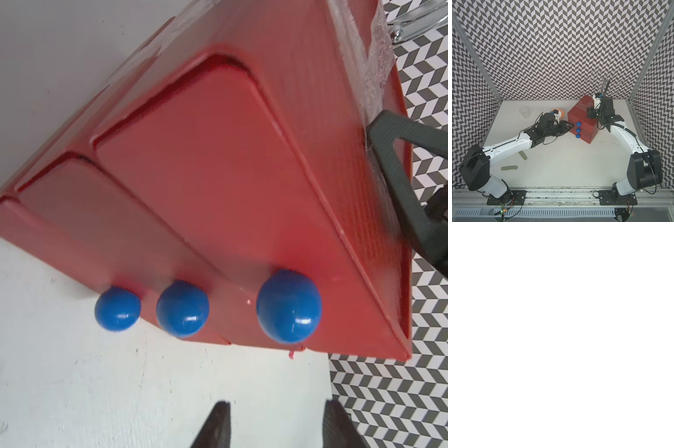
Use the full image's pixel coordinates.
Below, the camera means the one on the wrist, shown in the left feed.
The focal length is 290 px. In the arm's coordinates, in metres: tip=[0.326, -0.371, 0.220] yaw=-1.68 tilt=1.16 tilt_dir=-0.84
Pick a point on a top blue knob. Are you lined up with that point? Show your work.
Top blue knob: pixel (288, 306)
Where the gripper would land if lowered vertically: (16, 360)
Offset right in the picture ≈ 0.026 m
Offset up in the picture ≈ 0.029 m
Picture right, in the arm's axes = (cos(yaw), sin(yaw)) = (cos(-1.68), sin(-1.68)) = (-0.109, -0.994)
Picture up, in the arm's axes = (-sin(yaw), cos(yaw)) = (0.994, -0.109)
Move = offset right × picture right + offset up × picture up = 0.026 × (-0.109, -0.994) + 0.029 × (0.994, -0.109) = (0.026, -0.029) m
Goal = tip + move = (0.326, -0.371) + (0.026, -0.029) = (0.352, -0.400) m
Distance to move = √(0.026² + (-0.029)²) = 0.039 m
Lined up (within 0.02 m)? 0.039 ≥ 0.02, so no
